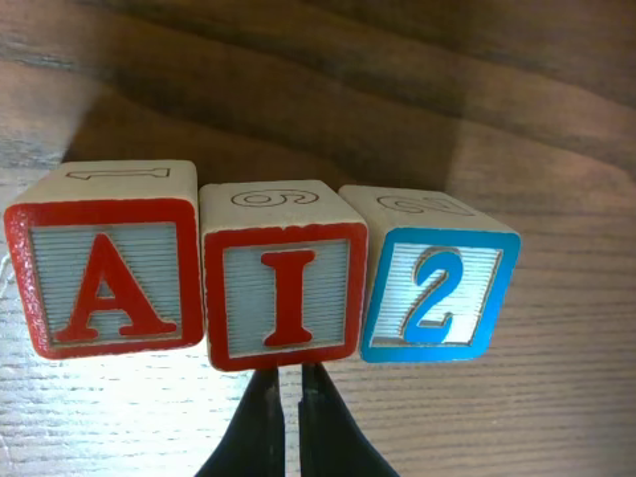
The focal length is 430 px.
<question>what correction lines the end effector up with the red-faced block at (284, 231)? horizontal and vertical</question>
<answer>1 mm to the right and 42 mm up</answer>
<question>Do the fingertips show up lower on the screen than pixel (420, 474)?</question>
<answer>no</answer>
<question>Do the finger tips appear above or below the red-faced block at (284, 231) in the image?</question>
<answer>below</answer>
